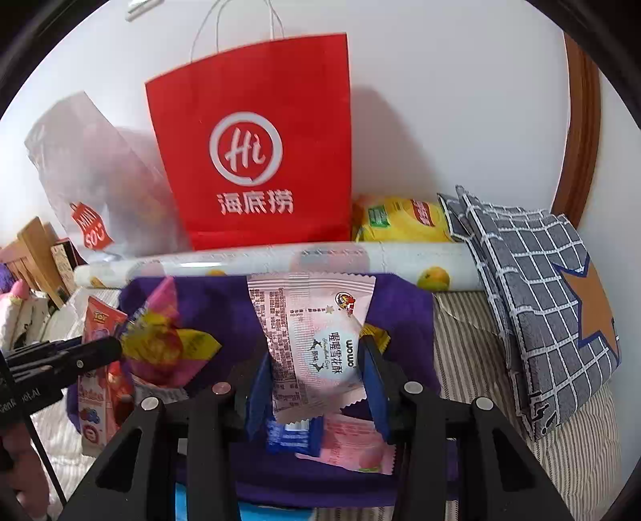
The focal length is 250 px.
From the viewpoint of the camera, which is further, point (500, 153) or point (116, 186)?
point (500, 153)

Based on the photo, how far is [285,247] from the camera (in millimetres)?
271

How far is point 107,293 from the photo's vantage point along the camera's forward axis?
0.301m

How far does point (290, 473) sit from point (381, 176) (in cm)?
39.7

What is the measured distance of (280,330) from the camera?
0.345 ft

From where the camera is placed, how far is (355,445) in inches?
5.40

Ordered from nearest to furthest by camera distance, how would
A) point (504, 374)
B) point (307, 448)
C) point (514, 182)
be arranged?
point (307, 448)
point (504, 374)
point (514, 182)

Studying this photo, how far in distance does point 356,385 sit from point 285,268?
0.553ft

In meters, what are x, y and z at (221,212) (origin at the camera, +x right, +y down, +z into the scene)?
(-0.119, -0.083, 0.286)

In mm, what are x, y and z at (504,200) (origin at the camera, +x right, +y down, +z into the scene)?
(355, -147, 350)

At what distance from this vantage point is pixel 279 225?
28.8 cm

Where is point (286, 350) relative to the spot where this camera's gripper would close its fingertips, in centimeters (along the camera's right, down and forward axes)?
(-1.4, -0.5, -2.3)

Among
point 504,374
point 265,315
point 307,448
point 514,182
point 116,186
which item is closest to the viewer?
point 265,315

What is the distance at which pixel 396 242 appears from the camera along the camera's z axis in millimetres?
276

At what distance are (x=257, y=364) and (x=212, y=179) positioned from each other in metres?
0.244

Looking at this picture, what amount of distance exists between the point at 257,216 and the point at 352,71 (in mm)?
252

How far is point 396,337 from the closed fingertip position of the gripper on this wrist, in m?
0.111

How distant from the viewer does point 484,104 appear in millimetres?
247

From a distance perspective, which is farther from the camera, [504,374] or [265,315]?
[504,374]

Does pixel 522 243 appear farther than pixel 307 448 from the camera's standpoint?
Yes

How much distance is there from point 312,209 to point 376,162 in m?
0.160

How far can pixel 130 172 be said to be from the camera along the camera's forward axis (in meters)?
0.251

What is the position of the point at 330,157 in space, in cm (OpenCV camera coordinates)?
(1.4, -12.2, 22.8)

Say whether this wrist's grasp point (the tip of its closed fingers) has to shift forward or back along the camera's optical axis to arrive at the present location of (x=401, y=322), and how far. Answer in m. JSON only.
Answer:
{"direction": "forward", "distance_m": 0.085}

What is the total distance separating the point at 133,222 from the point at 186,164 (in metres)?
0.120

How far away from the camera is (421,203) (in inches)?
13.53

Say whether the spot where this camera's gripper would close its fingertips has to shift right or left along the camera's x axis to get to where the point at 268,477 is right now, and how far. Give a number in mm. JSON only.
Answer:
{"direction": "left", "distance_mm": 37}
